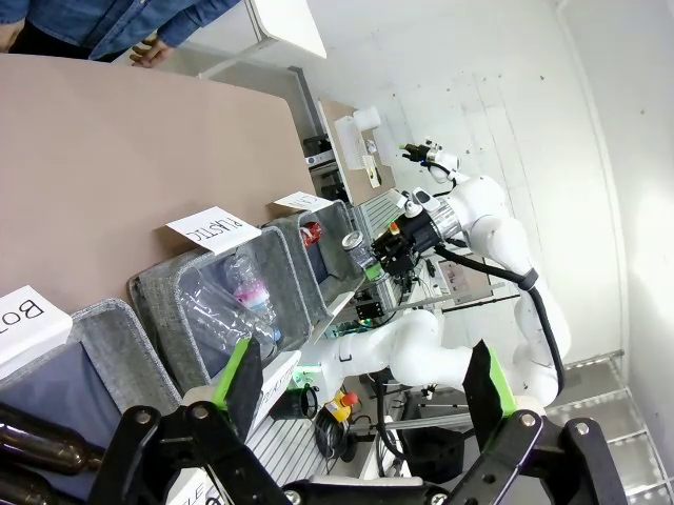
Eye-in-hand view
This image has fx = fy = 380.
Input: Out of the surface at (86, 118) and the surface at (491, 328), which is closer in?
Output: The surface at (86, 118).
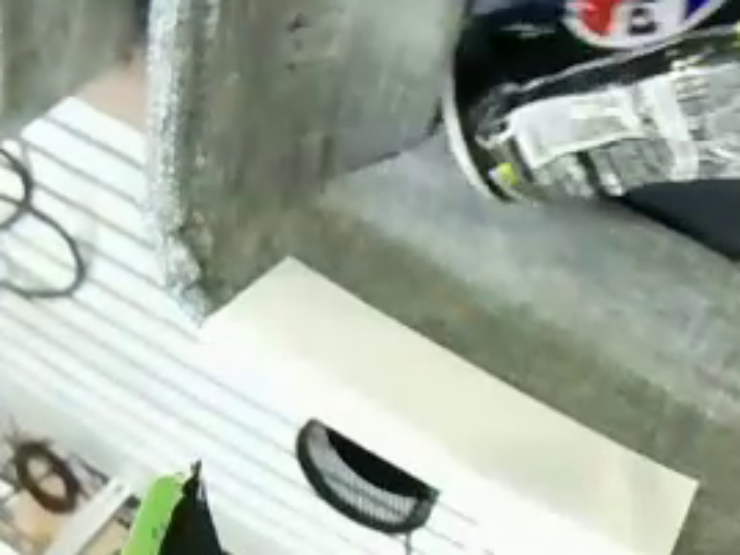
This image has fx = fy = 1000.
Input: Out of the surface at (247, 404) and the surface at (526, 412), which is closer in?
Output: The surface at (526, 412).
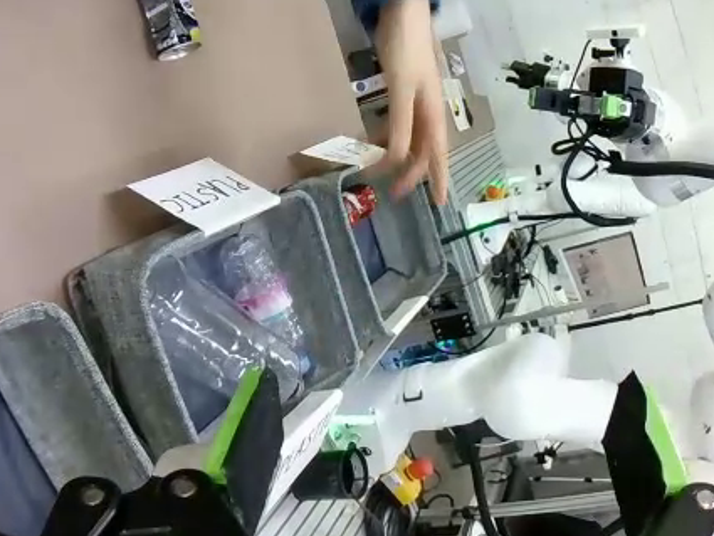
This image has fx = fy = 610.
Input: Out of the surface at (210, 471) and the surface at (484, 120), which is closer in?
Output: The surface at (210, 471).
